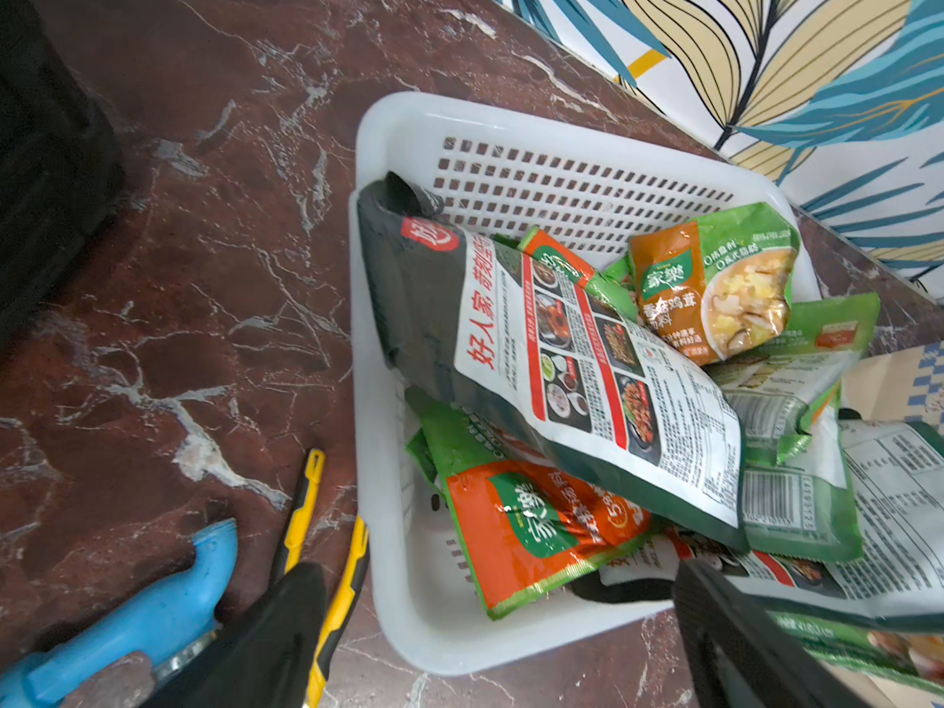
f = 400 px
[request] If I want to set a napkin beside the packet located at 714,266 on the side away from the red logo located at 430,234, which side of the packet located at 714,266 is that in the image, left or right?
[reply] Right
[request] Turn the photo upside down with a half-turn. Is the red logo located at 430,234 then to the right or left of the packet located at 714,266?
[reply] Right
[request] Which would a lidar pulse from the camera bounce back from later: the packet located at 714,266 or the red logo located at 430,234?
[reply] The packet
